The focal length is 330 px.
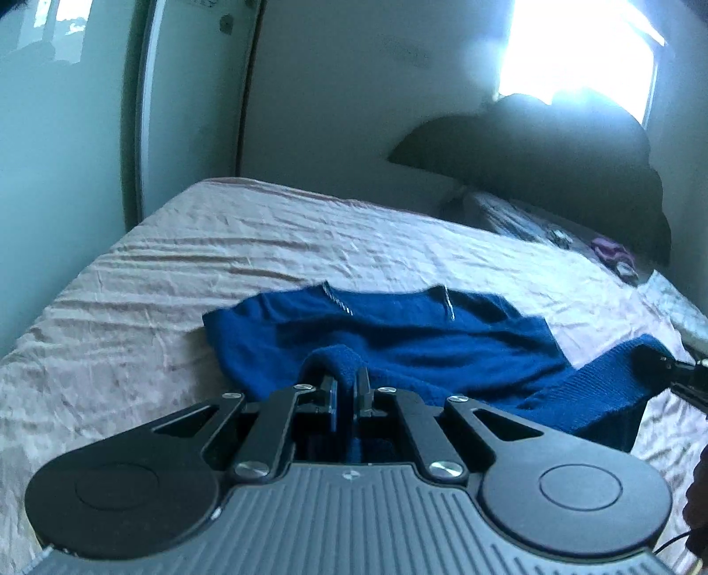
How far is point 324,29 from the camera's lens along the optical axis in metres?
1.16

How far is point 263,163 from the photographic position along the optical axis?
1553 mm

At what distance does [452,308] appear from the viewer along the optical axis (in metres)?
0.47

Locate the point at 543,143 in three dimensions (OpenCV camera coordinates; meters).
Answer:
(0.992, -0.786, 1.337)

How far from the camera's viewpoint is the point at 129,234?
463 millimetres

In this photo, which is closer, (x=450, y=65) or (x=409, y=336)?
(x=409, y=336)

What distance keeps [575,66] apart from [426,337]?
183.2 centimetres

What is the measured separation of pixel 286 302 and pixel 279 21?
5.038 feet

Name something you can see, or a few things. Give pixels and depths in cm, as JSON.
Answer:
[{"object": "blue sweater", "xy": [398, 336], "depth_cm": 37.1}, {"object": "headboard", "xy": [553, 168], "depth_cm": 140.1}, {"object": "bed", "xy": [177, 266], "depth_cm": 41.6}]

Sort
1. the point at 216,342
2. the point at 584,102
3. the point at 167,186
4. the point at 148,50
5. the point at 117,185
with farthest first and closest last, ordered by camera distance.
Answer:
the point at 584,102
the point at 167,186
the point at 117,185
the point at 148,50
the point at 216,342

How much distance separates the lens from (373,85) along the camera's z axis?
130.9 centimetres

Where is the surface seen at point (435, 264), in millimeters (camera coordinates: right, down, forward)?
(159, -59, 590)

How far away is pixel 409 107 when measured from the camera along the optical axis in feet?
4.44

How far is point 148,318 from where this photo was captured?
32.2cm

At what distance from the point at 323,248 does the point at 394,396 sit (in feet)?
1.50

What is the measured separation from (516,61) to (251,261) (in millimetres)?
1644

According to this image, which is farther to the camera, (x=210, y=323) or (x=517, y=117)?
(x=517, y=117)

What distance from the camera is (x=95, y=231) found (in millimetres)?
682
